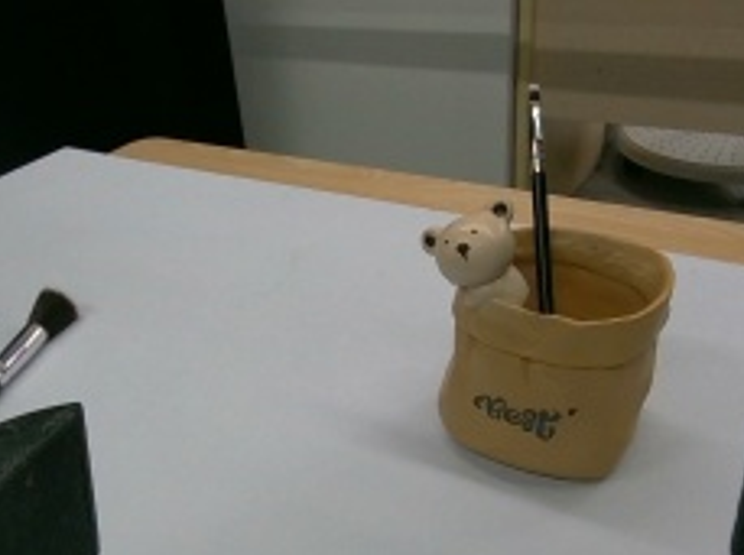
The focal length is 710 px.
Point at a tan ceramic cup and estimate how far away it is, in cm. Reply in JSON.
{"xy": [550, 374], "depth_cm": 24.7}
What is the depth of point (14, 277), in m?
0.473
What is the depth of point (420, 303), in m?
0.395
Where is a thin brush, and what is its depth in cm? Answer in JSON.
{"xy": [50, 313], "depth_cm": 40.4}
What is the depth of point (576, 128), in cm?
175.0
